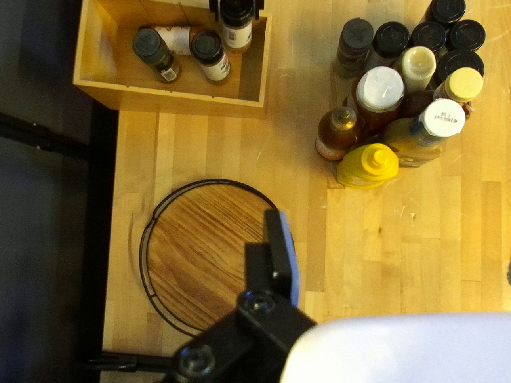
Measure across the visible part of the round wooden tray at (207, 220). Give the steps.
Real size ≈ 24.0 cm
Edges: (168, 322), (225, 180)
Size in the image = √((225 − 168)² + (322 − 180)²) = 153 px
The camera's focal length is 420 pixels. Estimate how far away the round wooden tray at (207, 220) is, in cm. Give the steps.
Distance = focal length × real size ÷ size in the image = 420 × 24.0 ÷ 153 = 65.9 cm
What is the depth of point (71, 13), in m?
0.841
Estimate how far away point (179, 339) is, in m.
0.670
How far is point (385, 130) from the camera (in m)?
0.554
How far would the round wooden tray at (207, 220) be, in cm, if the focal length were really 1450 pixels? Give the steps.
Distance = focal length × real size ÷ size in the image = 1450 × 24.0 ÷ 153 = 227.5 cm
